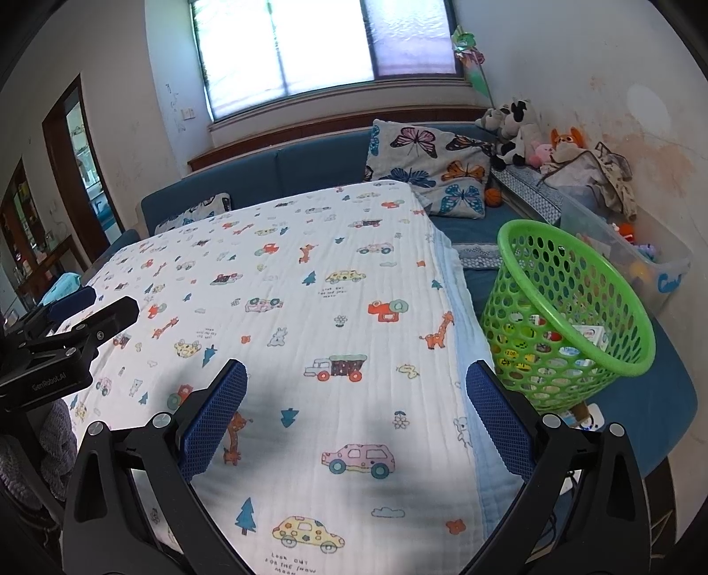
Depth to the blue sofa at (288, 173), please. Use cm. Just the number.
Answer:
128.6
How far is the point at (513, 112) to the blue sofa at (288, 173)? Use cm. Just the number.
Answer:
115.9
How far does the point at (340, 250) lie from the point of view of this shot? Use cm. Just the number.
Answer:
40.0
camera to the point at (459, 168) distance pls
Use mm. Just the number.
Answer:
1097
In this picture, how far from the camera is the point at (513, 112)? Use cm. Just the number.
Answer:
90.9
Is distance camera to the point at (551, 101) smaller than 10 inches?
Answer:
no
